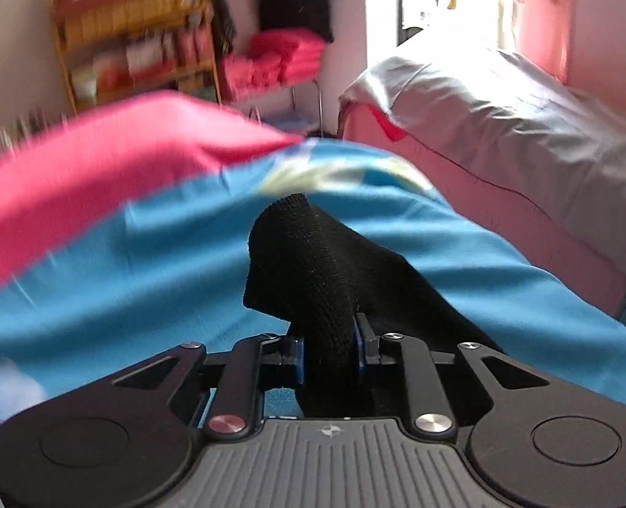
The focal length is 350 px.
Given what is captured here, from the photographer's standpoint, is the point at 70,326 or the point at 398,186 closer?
the point at 70,326

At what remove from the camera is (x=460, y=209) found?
2.436 ft

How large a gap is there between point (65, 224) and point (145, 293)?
0.487ft

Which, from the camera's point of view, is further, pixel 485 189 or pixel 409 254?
pixel 485 189

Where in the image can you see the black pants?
(307, 260)

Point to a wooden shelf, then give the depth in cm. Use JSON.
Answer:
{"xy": [133, 43], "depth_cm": 126.9}

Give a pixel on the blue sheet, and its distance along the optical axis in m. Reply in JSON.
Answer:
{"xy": [133, 270], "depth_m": 0.312}

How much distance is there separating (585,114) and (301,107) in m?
1.760

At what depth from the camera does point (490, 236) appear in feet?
1.025

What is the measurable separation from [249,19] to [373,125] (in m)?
1.343

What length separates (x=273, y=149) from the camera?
44.7 cm

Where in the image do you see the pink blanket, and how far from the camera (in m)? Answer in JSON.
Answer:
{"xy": [101, 165], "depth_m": 0.347}

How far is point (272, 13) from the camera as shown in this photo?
1611mm

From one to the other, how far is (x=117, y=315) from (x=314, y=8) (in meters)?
1.884

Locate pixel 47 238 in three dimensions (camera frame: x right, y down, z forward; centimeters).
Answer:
(-29.7, -1.3, 30.9)

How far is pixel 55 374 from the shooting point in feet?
0.768

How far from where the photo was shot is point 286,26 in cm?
166.3

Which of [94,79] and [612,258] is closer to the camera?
[612,258]

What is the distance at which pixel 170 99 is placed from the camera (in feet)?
1.573

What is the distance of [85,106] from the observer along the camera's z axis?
1.294 metres

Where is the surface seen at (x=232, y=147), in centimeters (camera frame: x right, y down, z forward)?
(-10.2, -13.3, 41.8)
